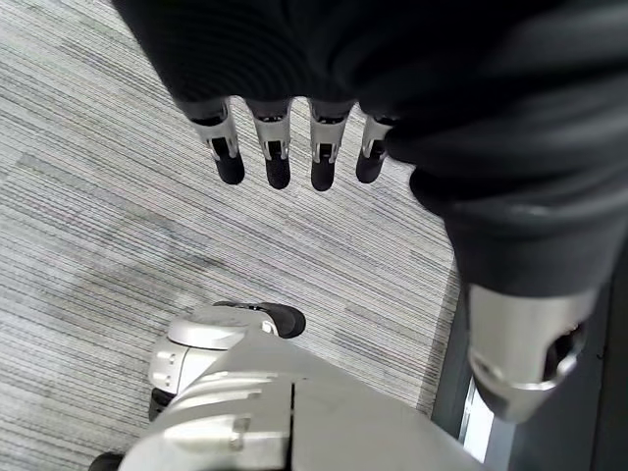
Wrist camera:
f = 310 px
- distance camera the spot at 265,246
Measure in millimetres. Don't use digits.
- Six hundred thirty-six millimetres.
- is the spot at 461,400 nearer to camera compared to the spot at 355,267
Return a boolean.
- True
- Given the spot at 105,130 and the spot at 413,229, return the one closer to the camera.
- The spot at 105,130.
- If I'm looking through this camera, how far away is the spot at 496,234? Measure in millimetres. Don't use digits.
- Fifty-two millimetres.
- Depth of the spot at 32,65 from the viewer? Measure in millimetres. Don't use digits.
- Five hundred fifty-one millimetres.
